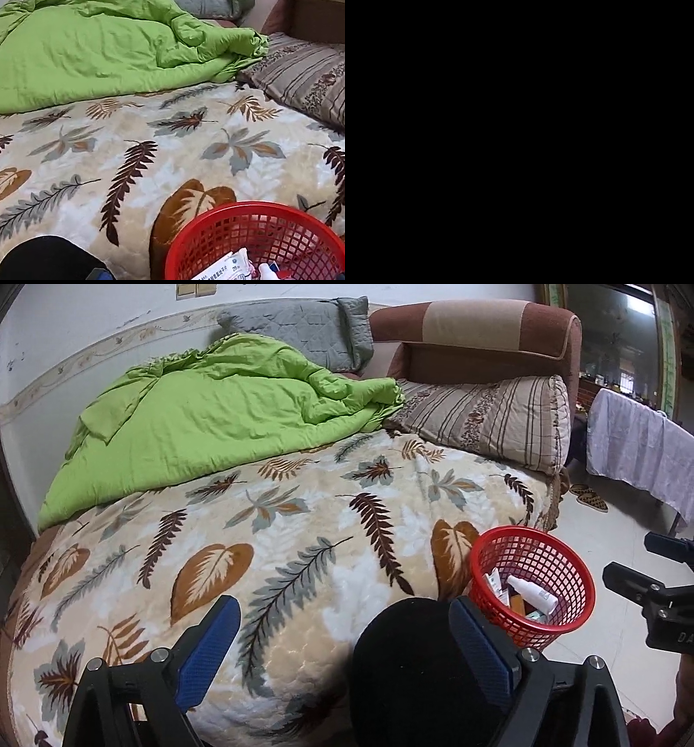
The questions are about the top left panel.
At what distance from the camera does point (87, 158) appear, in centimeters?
approx. 48.8 centimeters
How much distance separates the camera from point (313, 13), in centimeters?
approx. 86.9 centimeters
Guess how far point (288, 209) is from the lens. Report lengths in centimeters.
approx. 32.6 centimeters
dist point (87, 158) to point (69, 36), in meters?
approx. 0.592 meters
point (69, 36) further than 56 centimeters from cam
yes
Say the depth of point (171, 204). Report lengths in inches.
approx. 14.6 inches
